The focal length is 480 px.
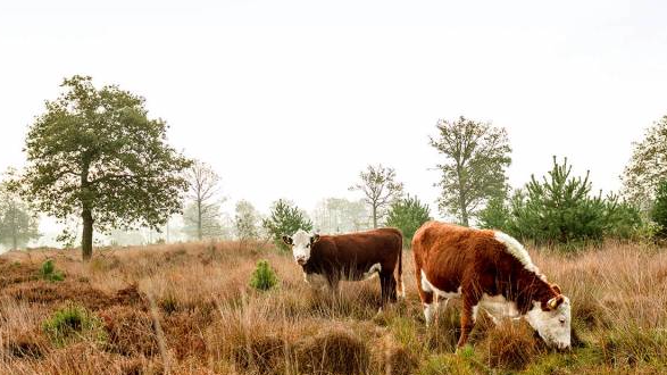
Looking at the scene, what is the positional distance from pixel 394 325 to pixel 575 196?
339 inches

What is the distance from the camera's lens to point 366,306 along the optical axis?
927 cm

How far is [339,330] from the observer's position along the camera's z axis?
6.13 metres

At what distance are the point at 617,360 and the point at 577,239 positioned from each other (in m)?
9.57

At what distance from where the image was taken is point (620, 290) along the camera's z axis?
23.5 ft

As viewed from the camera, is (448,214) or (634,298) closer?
(634,298)

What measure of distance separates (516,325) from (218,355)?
12.5 feet

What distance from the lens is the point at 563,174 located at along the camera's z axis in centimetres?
1330

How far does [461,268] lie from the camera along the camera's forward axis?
6.80m

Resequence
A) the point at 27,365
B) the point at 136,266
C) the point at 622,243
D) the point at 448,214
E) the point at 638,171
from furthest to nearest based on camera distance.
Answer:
the point at 448,214
the point at 638,171
the point at 136,266
the point at 622,243
the point at 27,365

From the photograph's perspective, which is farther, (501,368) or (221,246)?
(221,246)

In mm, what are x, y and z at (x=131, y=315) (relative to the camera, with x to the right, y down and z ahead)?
(-3267, 2074, 7933)

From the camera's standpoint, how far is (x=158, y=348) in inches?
237

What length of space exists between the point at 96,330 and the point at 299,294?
4.01 metres

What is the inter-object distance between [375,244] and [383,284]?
2.88 ft

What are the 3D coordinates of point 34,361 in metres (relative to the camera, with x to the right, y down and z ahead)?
(-3.18, 1.86, 5.26)

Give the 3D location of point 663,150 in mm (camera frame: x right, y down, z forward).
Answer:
(25284, -2818, 35600)

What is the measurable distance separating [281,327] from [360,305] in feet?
10.4

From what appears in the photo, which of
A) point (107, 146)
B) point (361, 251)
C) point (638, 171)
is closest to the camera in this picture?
point (361, 251)

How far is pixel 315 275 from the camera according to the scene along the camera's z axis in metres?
10.4

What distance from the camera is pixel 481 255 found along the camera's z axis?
657 cm

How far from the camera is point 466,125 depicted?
4185 cm

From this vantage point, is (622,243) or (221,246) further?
(221,246)
